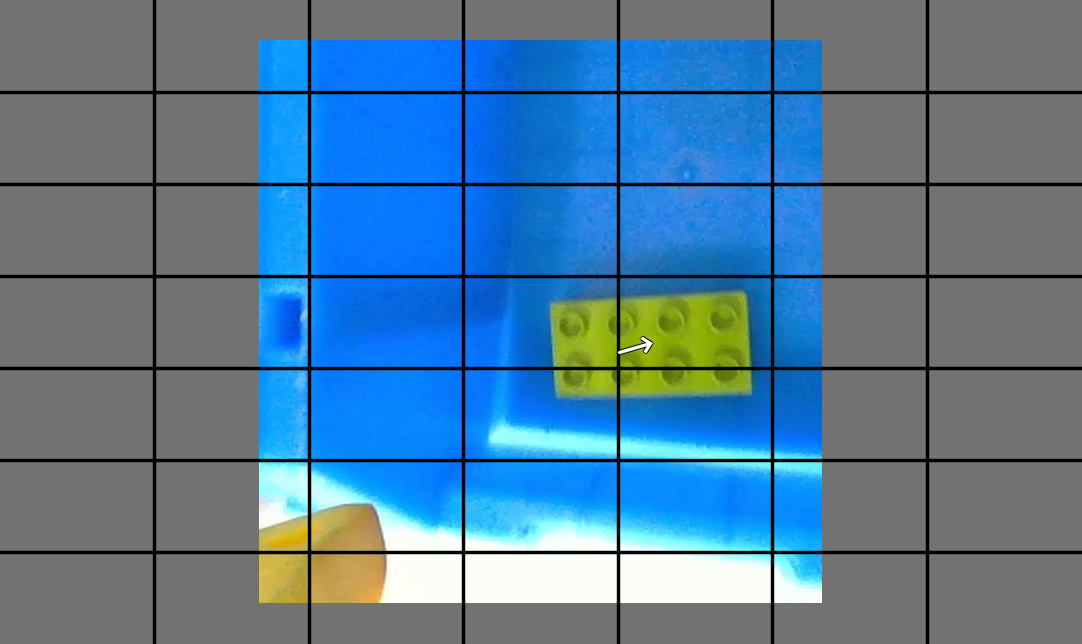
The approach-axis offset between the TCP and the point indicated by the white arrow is 4.4 in.
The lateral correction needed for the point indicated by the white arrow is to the right.
